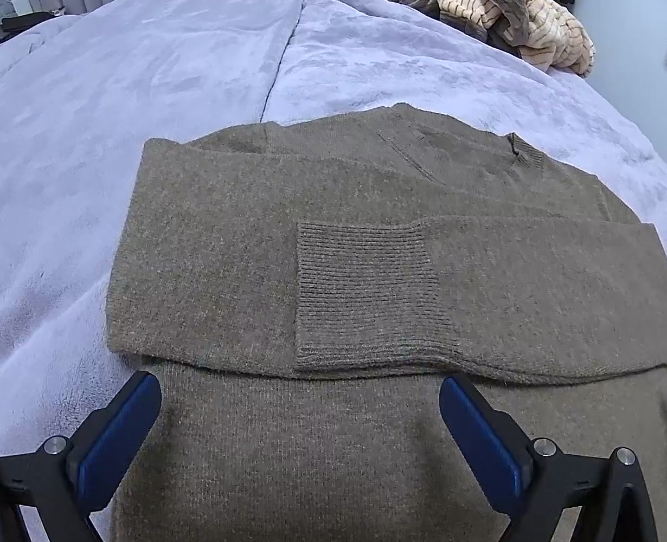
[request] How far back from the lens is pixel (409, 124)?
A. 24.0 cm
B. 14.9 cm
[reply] A
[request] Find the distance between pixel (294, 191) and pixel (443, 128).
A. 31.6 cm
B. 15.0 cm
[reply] B
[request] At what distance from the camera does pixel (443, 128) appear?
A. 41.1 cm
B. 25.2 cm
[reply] B
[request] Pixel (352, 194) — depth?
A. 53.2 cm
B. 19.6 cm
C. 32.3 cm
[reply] B
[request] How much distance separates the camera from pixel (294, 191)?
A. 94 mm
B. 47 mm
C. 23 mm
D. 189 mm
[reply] D
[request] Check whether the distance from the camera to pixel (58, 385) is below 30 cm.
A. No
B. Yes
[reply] B
